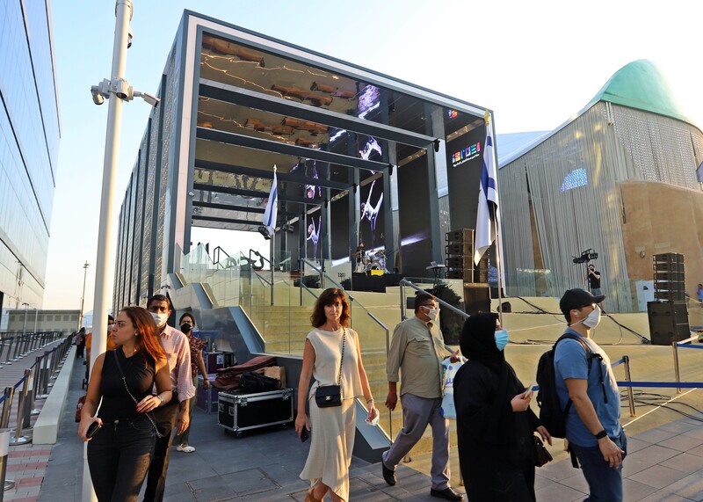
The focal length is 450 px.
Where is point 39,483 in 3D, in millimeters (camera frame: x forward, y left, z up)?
(4422, 3102, -2312)

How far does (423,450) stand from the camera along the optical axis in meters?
5.30

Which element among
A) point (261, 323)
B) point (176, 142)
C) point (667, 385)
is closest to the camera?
point (667, 385)

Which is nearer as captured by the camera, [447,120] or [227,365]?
[227,365]

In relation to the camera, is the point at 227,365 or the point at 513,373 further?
the point at 227,365

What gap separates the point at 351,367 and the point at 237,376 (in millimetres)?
4038

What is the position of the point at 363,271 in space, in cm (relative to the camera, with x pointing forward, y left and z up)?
(2308, -61, -105)

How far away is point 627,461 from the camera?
471cm

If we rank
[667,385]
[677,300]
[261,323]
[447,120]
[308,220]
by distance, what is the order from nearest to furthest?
[667,385], [261,323], [677,300], [447,120], [308,220]

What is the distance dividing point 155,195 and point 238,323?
1920 centimetres

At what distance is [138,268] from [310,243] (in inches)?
531

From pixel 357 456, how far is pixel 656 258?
1364cm

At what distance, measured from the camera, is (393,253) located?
85.1ft

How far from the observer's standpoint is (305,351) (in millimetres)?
3326

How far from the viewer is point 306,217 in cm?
3872

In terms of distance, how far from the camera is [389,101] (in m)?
22.0

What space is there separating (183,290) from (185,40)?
9535mm

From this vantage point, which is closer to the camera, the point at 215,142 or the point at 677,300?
the point at 677,300

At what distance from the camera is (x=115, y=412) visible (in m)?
2.63

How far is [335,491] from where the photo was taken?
3.07 m

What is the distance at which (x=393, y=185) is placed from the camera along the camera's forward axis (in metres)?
30.8

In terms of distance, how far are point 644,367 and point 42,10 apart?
49.3 m

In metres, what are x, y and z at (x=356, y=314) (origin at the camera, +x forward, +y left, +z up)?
(7.10, -0.08, -1.01)
